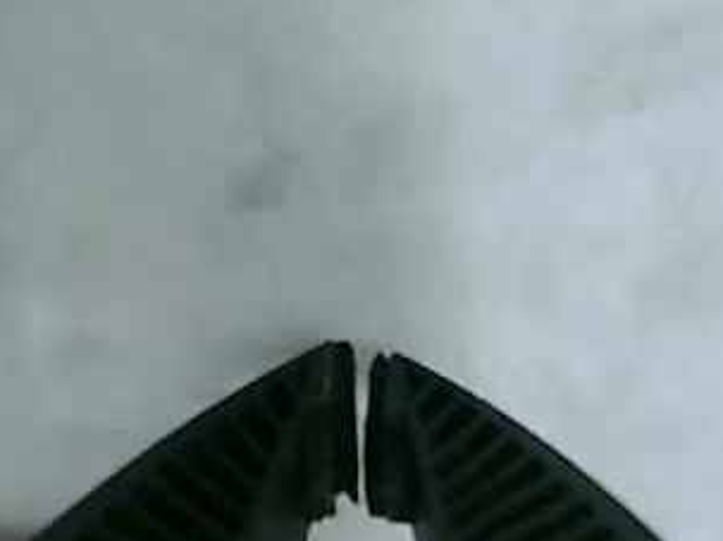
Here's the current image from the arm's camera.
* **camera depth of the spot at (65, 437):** 14.9 centimetres
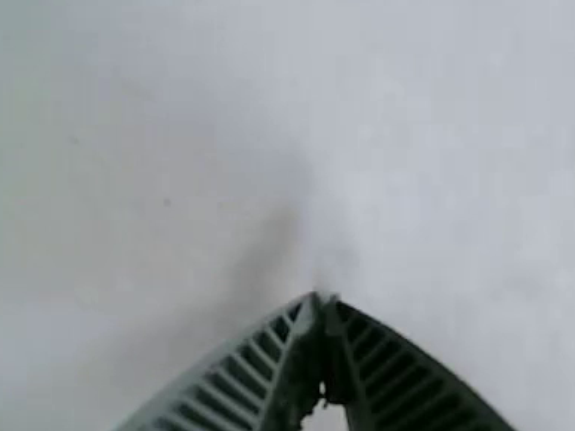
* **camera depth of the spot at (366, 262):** 13.5 centimetres
